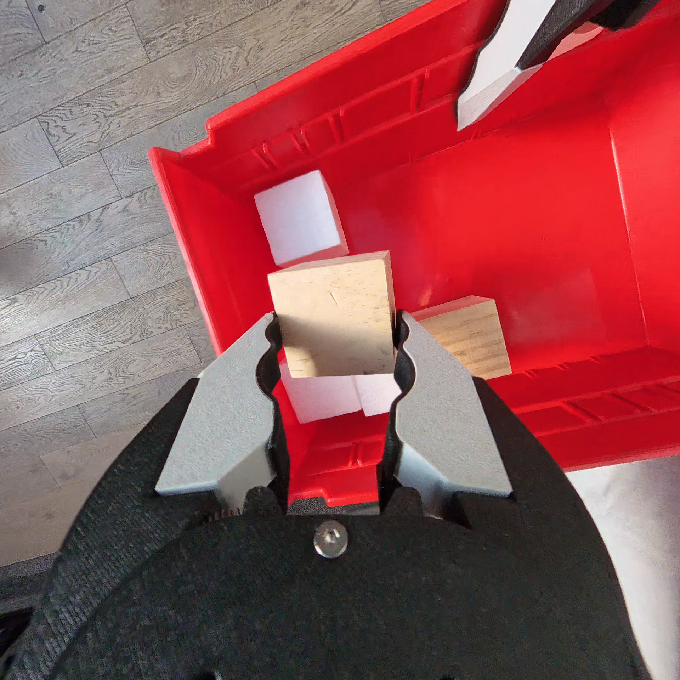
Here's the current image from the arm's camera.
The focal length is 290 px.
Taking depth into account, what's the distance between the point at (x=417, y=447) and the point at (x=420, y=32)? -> ~16.8 centimeters
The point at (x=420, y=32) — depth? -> I'd estimate 12.3 centimeters.
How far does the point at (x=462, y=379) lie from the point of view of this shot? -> About 9.0 centimeters.
